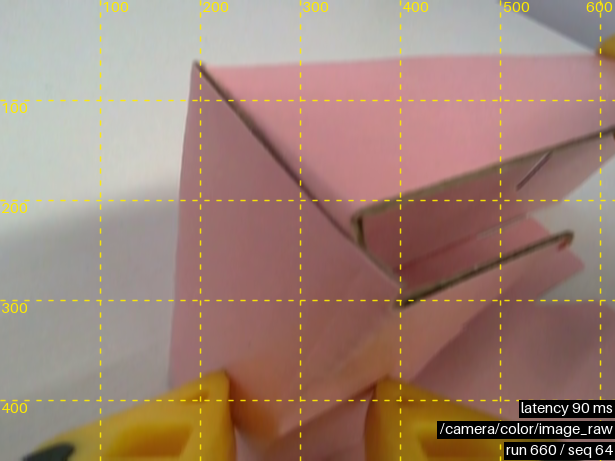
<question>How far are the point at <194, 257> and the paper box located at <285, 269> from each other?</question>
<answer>It comes to 3.5 centimetres.</answer>
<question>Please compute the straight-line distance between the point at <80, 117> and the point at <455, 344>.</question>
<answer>Close to 19.8 centimetres.</answer>
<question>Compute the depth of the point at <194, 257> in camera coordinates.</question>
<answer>The camera is 9.2 centimetres from the point at <194, 257>.</answer>
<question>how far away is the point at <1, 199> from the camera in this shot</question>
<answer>Approximately 16.8 centimetres.</answer>
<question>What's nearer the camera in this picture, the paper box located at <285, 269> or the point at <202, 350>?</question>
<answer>That's the paper box located at <285, 269>.</answer>
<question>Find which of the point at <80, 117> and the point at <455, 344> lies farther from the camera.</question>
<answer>Looks like the point at <80, 117>.</answer>
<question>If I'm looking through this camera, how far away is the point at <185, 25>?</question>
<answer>Roughly 30.7 centimetres from the viewpoint.</answer>
